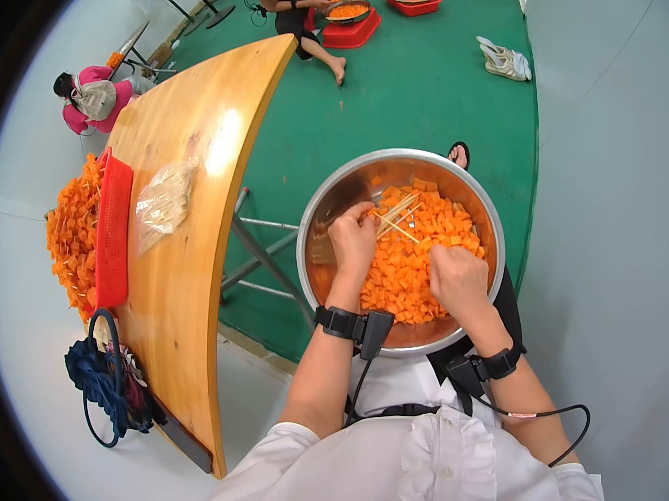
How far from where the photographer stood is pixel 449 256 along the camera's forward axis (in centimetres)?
28.6

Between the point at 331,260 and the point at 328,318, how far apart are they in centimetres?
10.9

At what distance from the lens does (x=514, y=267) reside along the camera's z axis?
801 millimetres

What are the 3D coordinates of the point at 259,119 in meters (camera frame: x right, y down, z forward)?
(-0.106, -0.172, 0.300)

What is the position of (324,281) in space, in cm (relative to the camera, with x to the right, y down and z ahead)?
(-1.6, 4.9, 40.7)

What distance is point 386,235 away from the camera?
41.8 cm

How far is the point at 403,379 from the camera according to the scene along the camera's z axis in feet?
1.064

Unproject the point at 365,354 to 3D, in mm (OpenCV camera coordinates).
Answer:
(38, 139, 321)

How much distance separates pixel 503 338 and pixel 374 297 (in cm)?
21.3

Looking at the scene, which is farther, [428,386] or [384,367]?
[384,367]

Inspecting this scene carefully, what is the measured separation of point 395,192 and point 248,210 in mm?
906

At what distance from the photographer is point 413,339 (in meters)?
0.413

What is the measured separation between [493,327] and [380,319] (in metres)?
0.148

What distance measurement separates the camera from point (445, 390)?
298 mm

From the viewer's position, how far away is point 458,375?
283 millimetres

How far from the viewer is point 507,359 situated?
9.74 inches

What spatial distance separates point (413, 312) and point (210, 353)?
0.309 m

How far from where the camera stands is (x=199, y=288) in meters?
0.295

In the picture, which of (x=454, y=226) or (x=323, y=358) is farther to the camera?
(x=454, y=226)

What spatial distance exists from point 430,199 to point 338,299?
0.214 meters
